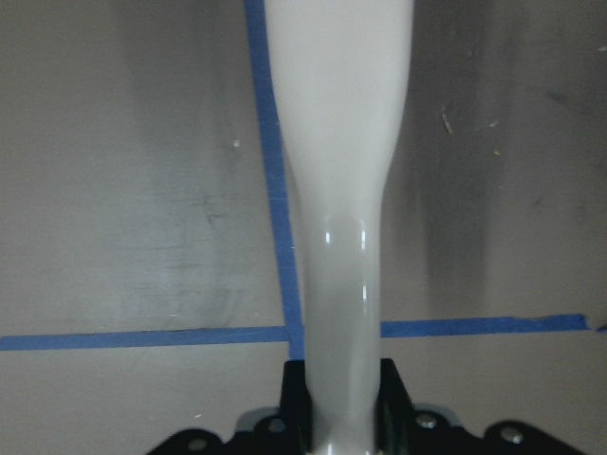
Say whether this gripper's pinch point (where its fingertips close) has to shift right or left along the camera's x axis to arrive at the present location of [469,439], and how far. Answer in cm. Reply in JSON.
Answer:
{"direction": "right", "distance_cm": 2.9}

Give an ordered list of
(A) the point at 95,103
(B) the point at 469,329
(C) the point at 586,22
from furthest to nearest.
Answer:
(B) the point at 469,329
(A) the point at 95,103
(C) the point at 586,22

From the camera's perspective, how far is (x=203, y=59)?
19.9cm

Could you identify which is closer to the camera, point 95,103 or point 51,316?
point 95,103

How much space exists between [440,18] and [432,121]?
4.3 centimetres

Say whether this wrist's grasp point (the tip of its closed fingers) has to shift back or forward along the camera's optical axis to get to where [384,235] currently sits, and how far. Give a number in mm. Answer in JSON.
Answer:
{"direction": "forward", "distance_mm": 61}

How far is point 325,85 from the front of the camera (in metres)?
0.110

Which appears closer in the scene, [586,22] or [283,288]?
[586,22]

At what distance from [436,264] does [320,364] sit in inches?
4.72

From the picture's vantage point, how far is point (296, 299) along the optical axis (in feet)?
0.776

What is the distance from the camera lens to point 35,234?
23.4cm

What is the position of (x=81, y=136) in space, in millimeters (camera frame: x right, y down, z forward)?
(-109, -46, 215)

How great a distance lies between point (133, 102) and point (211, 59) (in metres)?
0.044

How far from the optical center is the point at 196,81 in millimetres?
203

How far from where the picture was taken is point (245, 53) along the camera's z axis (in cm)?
19.7

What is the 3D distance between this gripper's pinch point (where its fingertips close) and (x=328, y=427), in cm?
3.6

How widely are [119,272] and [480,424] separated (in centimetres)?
22.2

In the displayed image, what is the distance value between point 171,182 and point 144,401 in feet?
0.458

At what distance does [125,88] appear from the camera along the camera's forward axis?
20.6 centimetres

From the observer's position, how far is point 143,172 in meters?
0.219

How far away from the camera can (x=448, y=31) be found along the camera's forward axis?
18.9 cm

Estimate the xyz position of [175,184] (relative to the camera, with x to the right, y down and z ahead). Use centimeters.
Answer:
(-6.4, -2.2, 22.0)

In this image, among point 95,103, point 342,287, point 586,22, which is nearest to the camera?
point 342,287

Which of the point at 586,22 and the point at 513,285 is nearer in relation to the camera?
the point at 586,22

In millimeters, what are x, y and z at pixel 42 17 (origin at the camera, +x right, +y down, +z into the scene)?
(-119, -96, 198)

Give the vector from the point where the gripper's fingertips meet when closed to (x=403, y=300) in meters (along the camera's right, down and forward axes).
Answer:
(0.040, -0.020, 0.072)

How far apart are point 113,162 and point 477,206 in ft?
0.590
